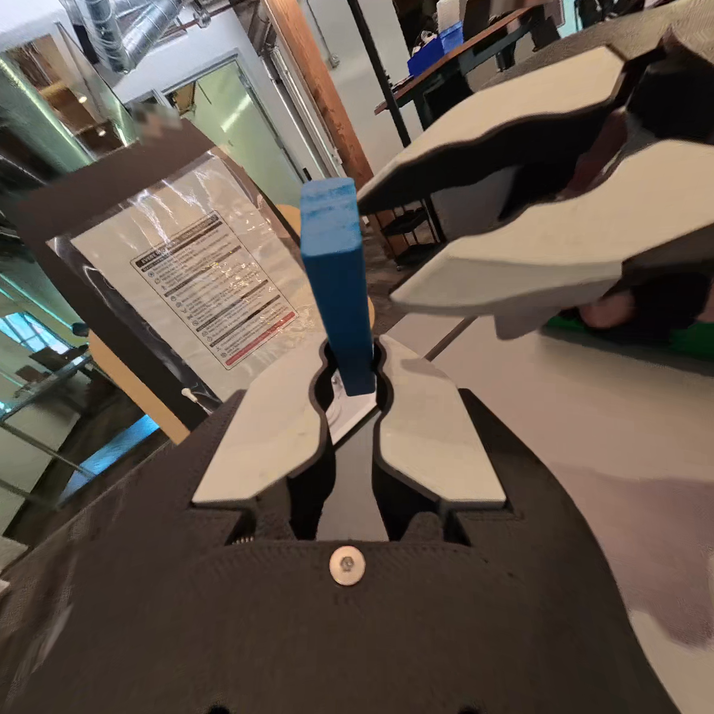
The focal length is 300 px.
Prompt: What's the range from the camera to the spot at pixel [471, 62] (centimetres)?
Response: Approximately 187.0 centimetres.

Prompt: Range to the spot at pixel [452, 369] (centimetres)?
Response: Its depth is about 50.0 centimetres.

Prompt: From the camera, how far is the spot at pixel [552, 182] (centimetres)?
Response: Roughly 11.6 centimetres.

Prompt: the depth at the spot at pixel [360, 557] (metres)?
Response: 0.051 metres from the camera.

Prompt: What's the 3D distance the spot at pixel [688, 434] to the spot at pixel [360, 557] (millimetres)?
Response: Roughly 389 millimetres.

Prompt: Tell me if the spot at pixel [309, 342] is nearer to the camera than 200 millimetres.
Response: yep

